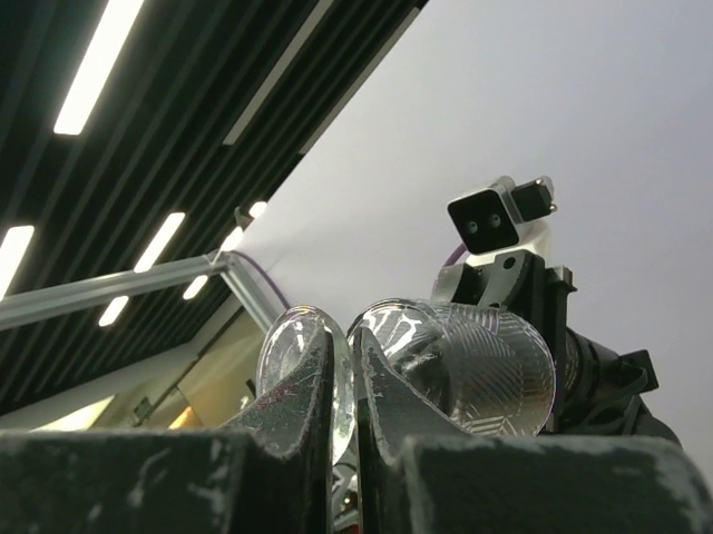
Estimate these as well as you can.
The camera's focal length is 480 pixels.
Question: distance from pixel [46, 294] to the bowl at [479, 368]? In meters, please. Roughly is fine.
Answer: 0.68 meters

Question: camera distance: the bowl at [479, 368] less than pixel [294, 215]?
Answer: yep

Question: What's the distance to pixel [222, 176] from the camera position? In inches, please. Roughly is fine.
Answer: 116 inches

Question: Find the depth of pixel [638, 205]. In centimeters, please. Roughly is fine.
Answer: 60 centimeters

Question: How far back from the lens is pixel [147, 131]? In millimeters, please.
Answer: 2248 millimeters

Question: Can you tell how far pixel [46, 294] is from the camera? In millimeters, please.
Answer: 667 millimeters

